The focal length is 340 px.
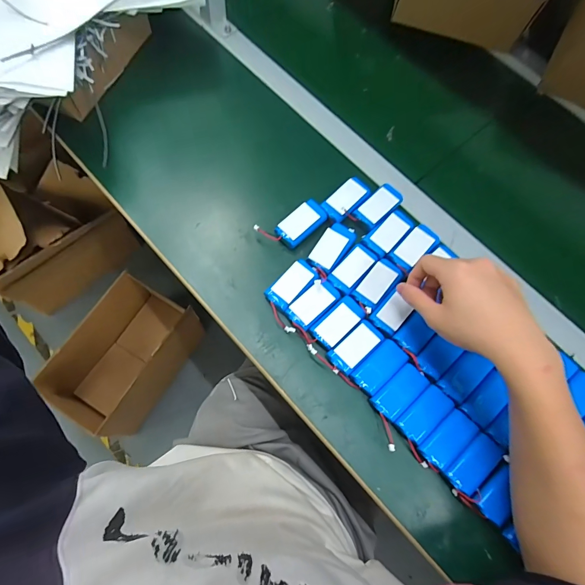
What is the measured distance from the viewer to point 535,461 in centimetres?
29.6

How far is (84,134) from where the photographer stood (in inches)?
19.77

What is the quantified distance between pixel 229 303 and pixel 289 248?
11.1cm

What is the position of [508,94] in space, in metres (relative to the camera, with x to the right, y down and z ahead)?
(0.402, -0.363, 0.721)

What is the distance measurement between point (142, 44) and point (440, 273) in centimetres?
57.6

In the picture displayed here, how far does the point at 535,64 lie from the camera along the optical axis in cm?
68.2

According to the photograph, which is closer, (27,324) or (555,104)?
(555,104)

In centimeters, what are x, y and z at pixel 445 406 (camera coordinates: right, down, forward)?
(17.5, 13.5, 39.0)

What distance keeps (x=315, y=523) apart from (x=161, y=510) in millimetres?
258

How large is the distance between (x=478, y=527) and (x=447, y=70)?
2.698 ft

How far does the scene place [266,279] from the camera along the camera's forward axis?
0.452 meters

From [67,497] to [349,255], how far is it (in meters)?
0.385

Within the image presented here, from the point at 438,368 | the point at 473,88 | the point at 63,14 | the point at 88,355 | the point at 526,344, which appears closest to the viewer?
the point at 526,344

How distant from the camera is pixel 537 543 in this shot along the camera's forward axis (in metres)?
0.299

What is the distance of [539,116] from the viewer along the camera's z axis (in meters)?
0.681

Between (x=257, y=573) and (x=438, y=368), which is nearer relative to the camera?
(x=257, y=573)

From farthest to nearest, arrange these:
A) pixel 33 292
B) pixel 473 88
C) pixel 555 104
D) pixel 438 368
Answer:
1. pixel 33 292
2. pixel 473 88
3. pixel 555 104
4. pixel 438 368

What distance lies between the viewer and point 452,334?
0.338m

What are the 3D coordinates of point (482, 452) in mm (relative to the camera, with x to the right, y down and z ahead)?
(210, 182, 375)

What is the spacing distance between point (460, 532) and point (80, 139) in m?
0.709

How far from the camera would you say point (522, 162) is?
30.48 inches

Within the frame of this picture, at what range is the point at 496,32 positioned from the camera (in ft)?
1.941

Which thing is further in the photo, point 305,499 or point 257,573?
point 305,499
